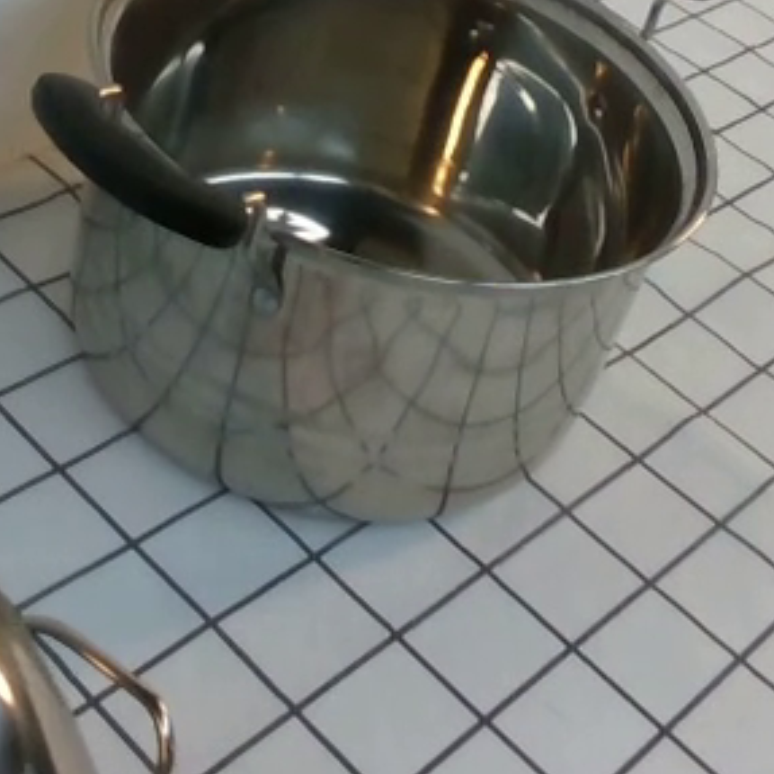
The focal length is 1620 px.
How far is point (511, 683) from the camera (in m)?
0.547
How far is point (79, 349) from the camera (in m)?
0.623
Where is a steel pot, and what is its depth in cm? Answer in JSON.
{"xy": [389, 171], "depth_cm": 69.0}
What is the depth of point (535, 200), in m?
0.646
